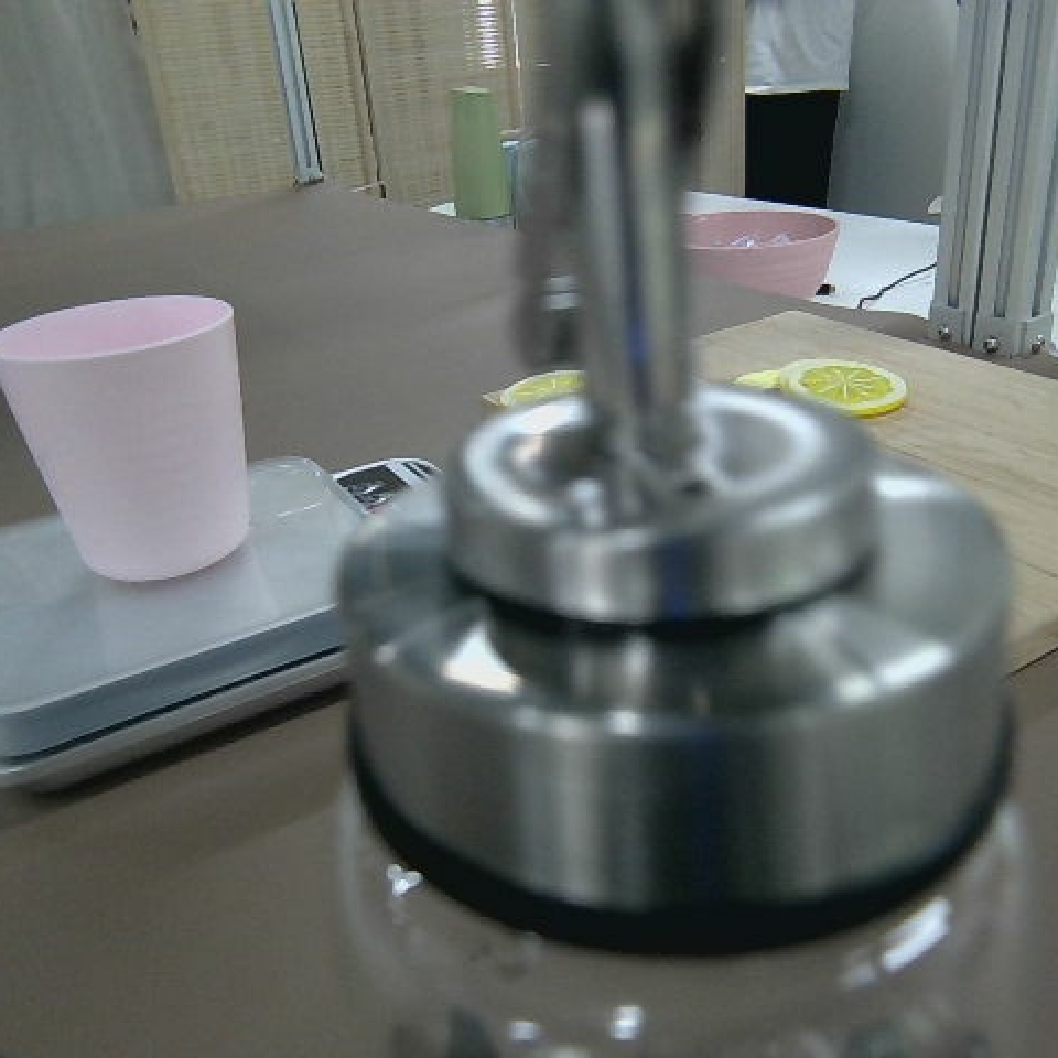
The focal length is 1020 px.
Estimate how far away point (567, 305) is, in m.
0.203
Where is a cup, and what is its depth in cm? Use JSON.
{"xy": [120, 430], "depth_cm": 31.3}
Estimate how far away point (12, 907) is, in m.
0.274
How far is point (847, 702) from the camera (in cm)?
22.0
